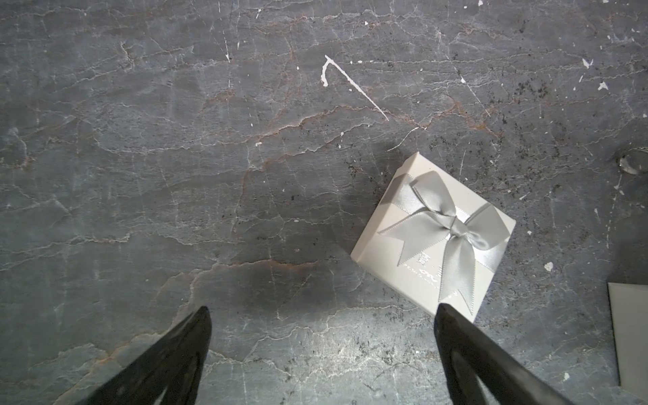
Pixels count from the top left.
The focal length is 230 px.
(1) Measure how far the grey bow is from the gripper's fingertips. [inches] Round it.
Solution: 3
